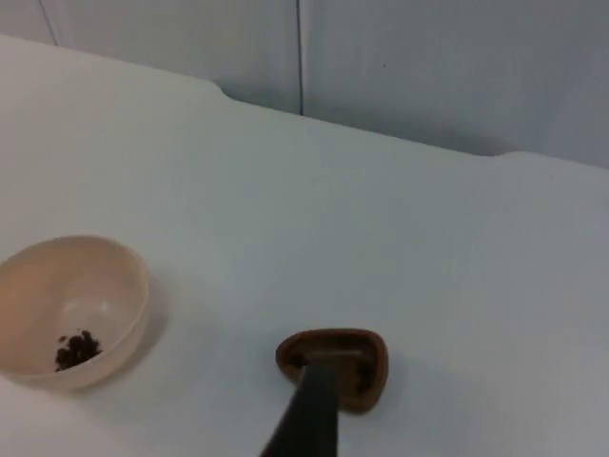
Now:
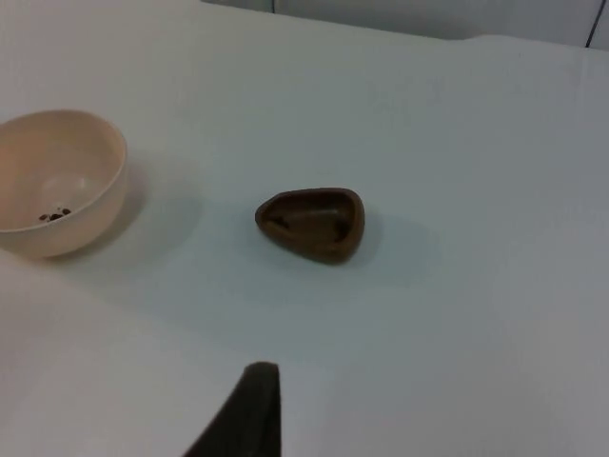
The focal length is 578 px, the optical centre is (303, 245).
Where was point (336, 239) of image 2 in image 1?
[359, 385]
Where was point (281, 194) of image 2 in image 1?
[303, 333]
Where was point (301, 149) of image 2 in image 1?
[324, 270]
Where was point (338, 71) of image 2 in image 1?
[364, 181]
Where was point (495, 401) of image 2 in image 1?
out of view
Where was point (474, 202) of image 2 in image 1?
[502, 345]
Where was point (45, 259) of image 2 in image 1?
[61, 391]
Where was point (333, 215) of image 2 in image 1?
[356, 356]
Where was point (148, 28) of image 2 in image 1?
[177, 123]
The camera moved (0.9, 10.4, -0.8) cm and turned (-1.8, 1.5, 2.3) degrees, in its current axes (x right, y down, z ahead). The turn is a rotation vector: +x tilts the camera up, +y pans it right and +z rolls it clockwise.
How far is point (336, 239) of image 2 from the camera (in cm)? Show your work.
Same point in image 1: (359, 385)
Lens distortion: small
With the camera's turn undone = (359, 385) rotated by (1.8, -1.5, -2.3) degrees = (349, 364)
Shift in y = 364 − 239 = 125 px
Pixels from centre = 364 − 245 = 119 px
Depth = (focal length × move down − pixels from centre × move ahead) ÷ shift = (578 × 10.4 − 119 × (-0.8)) ÷ 125 = (6011.2 − (-95.2)) ÷ 125 = 6106.4 ÷ 125 = 48.9 cm
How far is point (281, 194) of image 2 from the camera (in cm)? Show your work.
Same point in image 1: (303, 333)
Lens distortion: small
With the camera's turn undone = (303, 333) rotated by (1.8, -1.5, -2.3) degrees = (291, 315)
Shift in y = 315 − 194 = 121 px
Pixels from centre = 315 − 245 = 70 px
Depth = (focal length × move down − pixels from centre × move ahead) ÷ shift = (578 × 10.4 − 70 × (-0.8)) ÷ 121 = (6011.2 − (-56)) ÷ 121 = 6067.2 ÷ 121 = 50.1 cm
